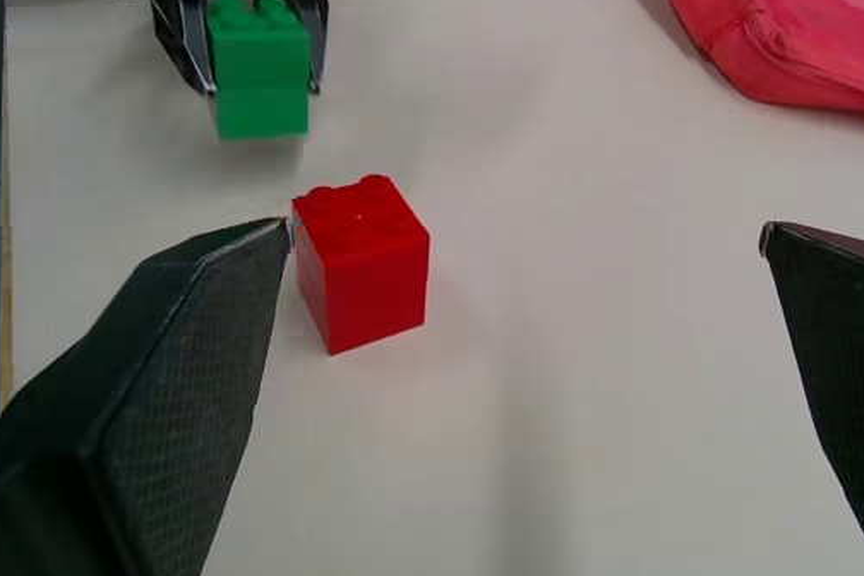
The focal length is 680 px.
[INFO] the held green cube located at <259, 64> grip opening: 0.031m
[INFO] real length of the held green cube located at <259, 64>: 0.045m
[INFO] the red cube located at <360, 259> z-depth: 0.185m
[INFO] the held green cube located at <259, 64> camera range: 0.221m
